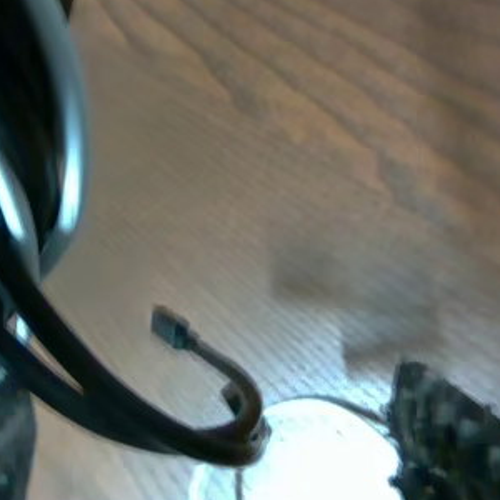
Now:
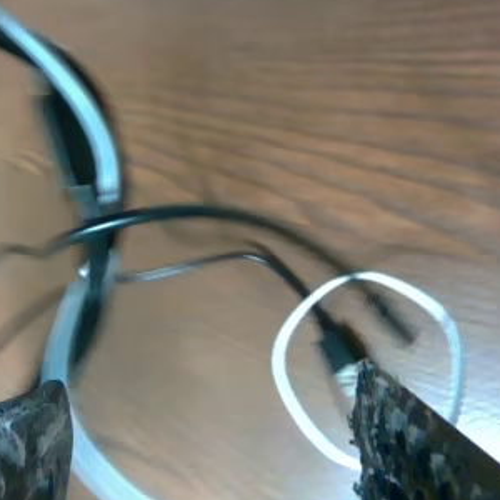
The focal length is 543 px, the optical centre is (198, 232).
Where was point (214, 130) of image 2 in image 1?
[289, 6]
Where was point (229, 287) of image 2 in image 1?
[237, 228]
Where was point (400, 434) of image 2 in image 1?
on the gripper
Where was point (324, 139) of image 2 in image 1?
[461, 74]
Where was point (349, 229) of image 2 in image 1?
[449, 218]
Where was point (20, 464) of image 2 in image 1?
on the gripper
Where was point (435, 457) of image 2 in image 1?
on the gripper
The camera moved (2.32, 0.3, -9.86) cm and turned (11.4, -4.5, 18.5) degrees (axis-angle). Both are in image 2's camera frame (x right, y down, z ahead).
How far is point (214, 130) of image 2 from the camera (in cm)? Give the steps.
In image 1: (289, 6)
Lens distortion: small
Without the rotation = (289, 6) rotated by (-11.4, 4.5, -18.5) degrees = (269, 99)
Disparity in x = 269 - 214 = 55 px
Pixels from centre = 269 - 198 = 71 px
Depth = (focal length · move right - pixels from centre · move ahead) / disparity = (543 · 2.32 - 71 · (-9.86)) / 55 = (1259.76 - (-700.06)) / 55 = 1959.82 / 55 = 35.6 cm
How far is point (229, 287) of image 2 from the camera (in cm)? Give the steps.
In image 1: (237, 228)
Lens distortion: small
Without the rotation = (237, 228) rotated by (-11.4, 4.5, -18.5) degrees = (295, 316)
Disparity in x = 295 - 229 = 66 px
Pixels from centre = 295 - 198 = 97 px
Depth = (focal length · move right - pixels from centre · move ahead) / disparity = (543 · 2.32 - 97 · (-9.86)) / 66 = (1259.76 - (-956.42)) / 66 = 2216.18 / 66 = 33.6 cm
